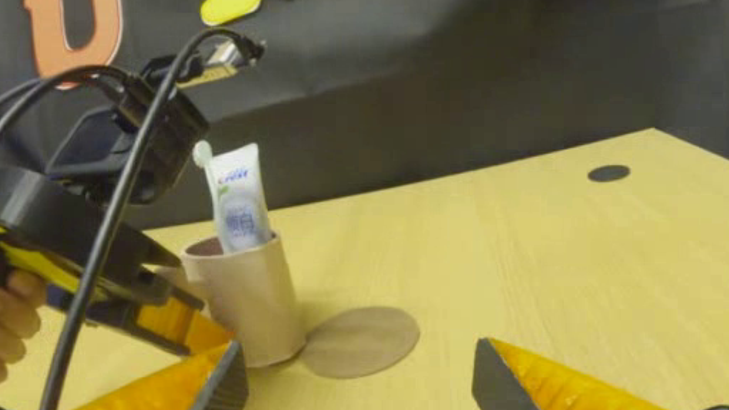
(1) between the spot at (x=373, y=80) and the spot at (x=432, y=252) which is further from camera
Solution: the spot at (x=373, y=80)
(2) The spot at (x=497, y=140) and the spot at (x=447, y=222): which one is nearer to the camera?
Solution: the spot at (x=447, y=222)
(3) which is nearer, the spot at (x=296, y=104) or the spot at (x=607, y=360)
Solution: the spot at (x=607, y=360)
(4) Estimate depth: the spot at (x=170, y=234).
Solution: 768 millimeters
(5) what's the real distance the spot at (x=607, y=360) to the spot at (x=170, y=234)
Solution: 727 millimeters
